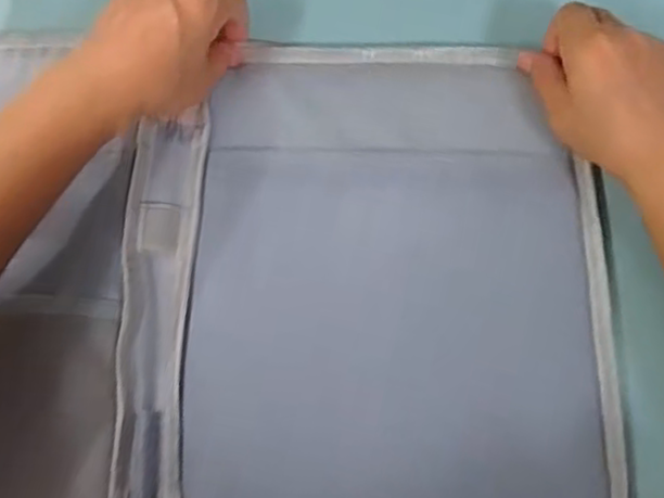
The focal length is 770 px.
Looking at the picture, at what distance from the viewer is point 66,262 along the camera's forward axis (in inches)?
15.96

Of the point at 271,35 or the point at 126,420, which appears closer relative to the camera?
the point at 126,420

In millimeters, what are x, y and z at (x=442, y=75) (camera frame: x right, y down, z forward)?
(64, -103, 446)

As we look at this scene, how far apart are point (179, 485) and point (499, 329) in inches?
6.94

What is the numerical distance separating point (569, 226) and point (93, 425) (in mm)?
267

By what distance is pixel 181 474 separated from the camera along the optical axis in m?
0.385

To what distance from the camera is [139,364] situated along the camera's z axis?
396 mm

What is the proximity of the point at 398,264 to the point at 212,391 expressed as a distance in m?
0.117

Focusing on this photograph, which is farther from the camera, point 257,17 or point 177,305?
point 257,17

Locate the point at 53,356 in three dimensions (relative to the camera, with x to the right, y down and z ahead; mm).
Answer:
(-141, 53, 393)

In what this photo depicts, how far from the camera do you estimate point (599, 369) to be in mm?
409

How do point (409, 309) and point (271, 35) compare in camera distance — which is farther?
point (271, 35)

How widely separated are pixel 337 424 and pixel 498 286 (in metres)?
0.109

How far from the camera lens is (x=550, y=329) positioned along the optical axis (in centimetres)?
40.9

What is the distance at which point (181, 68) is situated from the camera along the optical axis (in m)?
0.378

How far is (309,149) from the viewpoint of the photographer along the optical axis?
0.433m

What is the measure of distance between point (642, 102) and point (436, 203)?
0.379 feet

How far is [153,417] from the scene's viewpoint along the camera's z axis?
393mm

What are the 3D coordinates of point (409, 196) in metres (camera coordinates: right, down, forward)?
(0.042, -0.030, 0.422)

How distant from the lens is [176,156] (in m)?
0.425

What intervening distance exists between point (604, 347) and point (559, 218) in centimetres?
7.0
